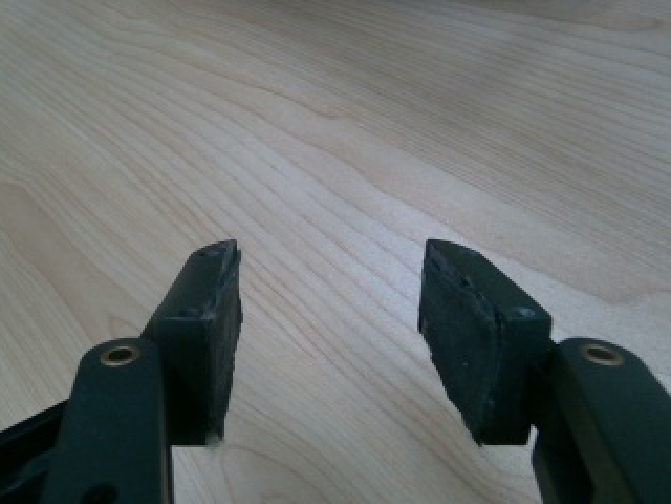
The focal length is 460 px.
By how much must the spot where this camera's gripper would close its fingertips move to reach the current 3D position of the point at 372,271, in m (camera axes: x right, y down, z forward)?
(0.015, 0.001, 0.057)

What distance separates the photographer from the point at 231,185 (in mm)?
200

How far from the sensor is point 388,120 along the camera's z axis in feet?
0.640

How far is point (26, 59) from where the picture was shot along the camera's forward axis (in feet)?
0.912

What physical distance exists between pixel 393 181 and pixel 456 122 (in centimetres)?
3.5

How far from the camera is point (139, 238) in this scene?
200mm

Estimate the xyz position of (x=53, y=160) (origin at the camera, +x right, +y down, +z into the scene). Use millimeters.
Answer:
(-153, -50, 233)

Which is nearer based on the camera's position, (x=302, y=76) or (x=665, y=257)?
(x=665, y=257)

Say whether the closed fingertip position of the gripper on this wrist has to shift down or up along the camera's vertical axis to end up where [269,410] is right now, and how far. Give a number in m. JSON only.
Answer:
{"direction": "down", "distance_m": 0.049}

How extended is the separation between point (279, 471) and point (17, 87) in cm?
27.9

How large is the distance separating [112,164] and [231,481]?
161mm

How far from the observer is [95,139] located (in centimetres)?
23.2

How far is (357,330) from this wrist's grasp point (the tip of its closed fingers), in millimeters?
54

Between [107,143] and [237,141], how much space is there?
0.251 feet

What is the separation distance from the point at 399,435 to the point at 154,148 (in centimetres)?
17.2

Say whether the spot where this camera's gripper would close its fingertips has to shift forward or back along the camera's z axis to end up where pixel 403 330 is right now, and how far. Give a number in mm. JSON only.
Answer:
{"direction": "forward", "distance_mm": 46}

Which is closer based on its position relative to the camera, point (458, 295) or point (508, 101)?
point (458, 295)

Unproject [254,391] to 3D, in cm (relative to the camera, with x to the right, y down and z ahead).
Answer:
(-2.9, 5.0, 16.1)

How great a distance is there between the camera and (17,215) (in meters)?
0.223

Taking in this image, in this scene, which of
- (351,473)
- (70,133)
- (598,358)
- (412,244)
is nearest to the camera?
(598,358)

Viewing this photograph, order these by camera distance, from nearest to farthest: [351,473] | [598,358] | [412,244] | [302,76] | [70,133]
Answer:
[598,358] < [351,473] < [412,244] < [302,76] < [70,133]

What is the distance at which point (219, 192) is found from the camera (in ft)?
0.656

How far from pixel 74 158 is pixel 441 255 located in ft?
0.707

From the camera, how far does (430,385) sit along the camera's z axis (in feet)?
0.493

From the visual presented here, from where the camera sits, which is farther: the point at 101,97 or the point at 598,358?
the point at 101,97

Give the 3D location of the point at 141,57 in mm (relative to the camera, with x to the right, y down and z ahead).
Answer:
(-111, -111, 250)

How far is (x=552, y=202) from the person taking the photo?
0.544 ft
